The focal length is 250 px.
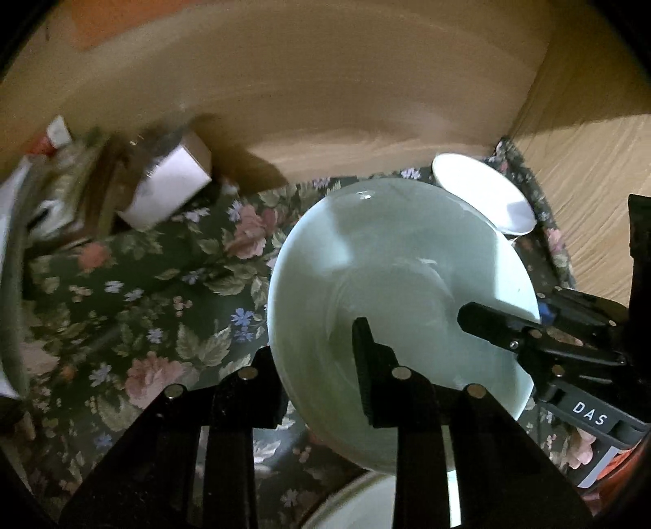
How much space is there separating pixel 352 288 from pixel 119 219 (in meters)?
0.169

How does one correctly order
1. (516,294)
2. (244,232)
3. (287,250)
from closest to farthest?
1. (287,250)
2. (516,294)
3. (244,232)

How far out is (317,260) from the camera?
12.3cm

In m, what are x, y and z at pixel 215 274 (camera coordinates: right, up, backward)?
(-0.093, -0.011, -0.198)

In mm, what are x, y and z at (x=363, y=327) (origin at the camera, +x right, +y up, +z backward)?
(17, -29, -108)

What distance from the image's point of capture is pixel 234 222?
174 mm

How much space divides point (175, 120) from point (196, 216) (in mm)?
99

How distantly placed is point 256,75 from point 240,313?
0.192 meters

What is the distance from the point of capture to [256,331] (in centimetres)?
17.6

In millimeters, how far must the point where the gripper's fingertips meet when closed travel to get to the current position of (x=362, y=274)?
38

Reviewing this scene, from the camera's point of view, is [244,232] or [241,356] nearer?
[241,356]

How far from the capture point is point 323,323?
0.129m

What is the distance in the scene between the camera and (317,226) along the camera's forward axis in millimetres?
113

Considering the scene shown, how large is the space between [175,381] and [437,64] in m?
0.376

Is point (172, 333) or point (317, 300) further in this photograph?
point (172, 333)

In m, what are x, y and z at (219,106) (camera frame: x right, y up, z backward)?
(-0.089, 0.131, -0.165)

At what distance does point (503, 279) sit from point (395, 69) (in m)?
0.208

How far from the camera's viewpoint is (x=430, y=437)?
48 millimetres

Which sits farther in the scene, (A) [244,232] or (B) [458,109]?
(B) [458,109]

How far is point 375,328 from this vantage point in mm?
134

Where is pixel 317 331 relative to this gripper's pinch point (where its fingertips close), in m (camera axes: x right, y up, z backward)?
(-0.004, 0.000, 0.007)

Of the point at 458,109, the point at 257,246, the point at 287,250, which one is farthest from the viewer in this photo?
the point at 458,109

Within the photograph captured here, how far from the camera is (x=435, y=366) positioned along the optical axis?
0.423 ft

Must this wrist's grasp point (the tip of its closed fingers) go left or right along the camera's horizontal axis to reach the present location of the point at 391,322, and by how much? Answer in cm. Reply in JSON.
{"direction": "right", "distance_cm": 3.8}

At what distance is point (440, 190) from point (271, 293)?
0.112 m

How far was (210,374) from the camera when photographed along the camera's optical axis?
155 millimetres

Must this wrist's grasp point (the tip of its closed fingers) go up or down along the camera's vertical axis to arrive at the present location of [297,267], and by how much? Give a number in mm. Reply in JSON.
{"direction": "up", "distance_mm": 32}
